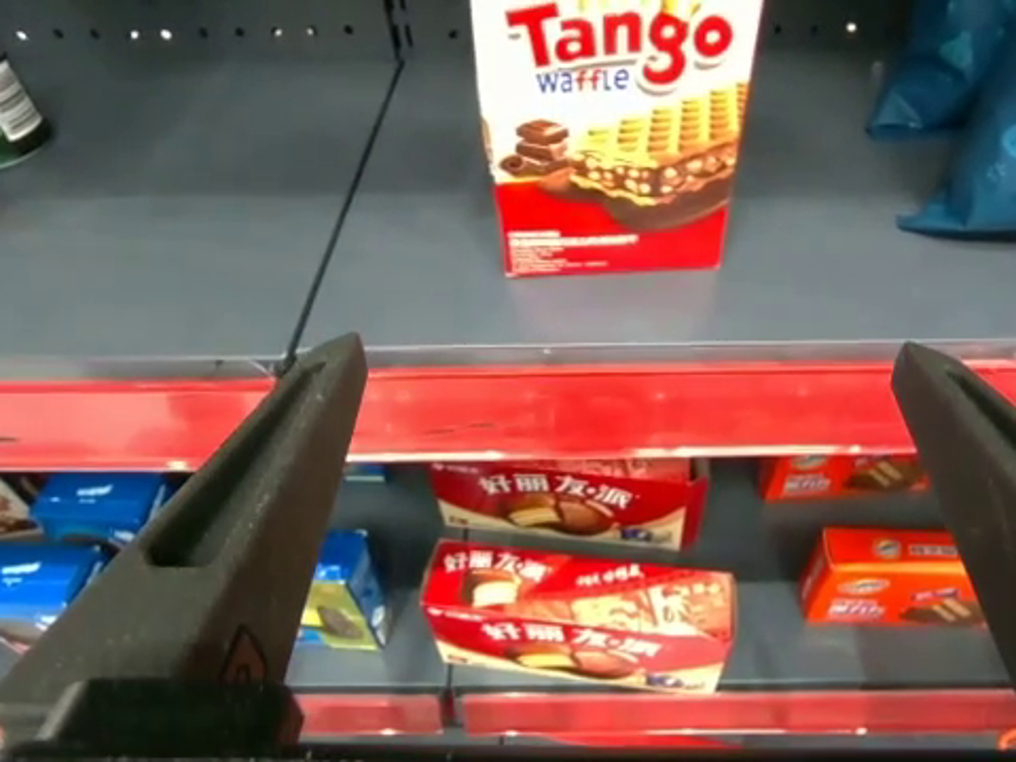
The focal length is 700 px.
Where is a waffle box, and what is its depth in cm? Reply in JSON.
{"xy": [614, 132], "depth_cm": 25.3}
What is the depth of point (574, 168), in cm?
26.2
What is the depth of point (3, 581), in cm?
51.2
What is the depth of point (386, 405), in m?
0.276
